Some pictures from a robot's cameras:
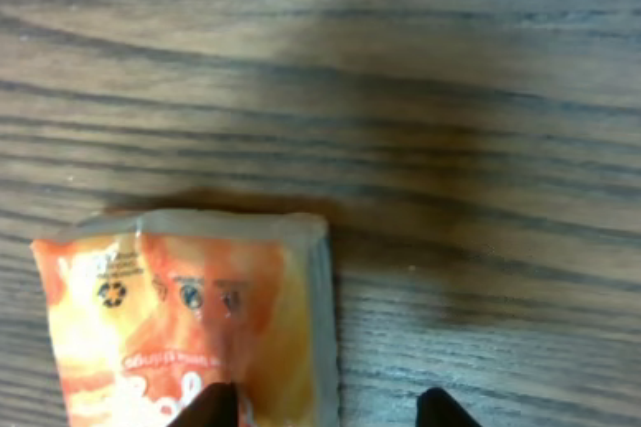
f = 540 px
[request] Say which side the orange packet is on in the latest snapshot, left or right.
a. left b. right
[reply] a. left
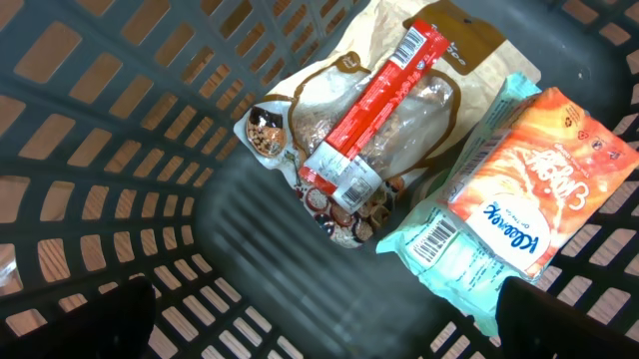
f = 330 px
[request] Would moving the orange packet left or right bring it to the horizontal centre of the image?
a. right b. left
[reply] b. left
